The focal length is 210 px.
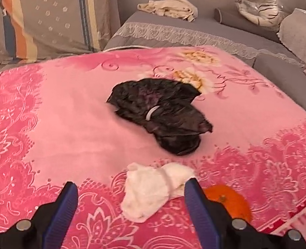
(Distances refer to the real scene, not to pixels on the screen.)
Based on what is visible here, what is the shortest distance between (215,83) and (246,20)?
180.0cm

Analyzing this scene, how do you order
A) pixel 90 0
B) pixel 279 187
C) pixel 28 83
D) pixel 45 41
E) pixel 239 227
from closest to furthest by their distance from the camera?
pixel 239 227 < pixel 279 187 < pixel 28 83 < pixel 90 0 < pixel 45 41

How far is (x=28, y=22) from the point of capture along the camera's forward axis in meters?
1.550

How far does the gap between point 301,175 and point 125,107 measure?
0.280m

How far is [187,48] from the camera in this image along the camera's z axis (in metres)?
0.569

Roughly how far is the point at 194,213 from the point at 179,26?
1430mm

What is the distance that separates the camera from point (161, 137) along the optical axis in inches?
10.14

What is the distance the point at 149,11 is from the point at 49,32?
0.952m

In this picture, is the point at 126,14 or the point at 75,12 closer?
the point at 75,12

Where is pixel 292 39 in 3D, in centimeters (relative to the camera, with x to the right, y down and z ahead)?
(138.1, -82.9, 154.0)

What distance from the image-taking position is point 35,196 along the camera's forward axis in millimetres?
180

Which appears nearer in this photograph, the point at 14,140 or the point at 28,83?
the point at 14,140

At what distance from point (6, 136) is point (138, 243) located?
0.228 m

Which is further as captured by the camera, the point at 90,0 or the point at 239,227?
the point at 90,0

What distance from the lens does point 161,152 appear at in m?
0.254

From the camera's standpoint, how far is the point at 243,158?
10.25 inches

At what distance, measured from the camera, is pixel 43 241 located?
0.202ft

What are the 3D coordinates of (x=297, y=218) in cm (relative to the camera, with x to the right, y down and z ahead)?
(18.3, 11.1, 18.7)

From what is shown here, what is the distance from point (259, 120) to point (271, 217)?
0.186 m

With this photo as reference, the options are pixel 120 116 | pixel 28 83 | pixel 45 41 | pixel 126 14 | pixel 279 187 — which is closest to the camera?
pixel 279 187

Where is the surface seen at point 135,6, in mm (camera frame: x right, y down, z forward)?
(-159, -1260, 1916)

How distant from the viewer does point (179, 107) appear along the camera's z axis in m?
0.245

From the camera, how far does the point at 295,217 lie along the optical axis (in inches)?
7.41
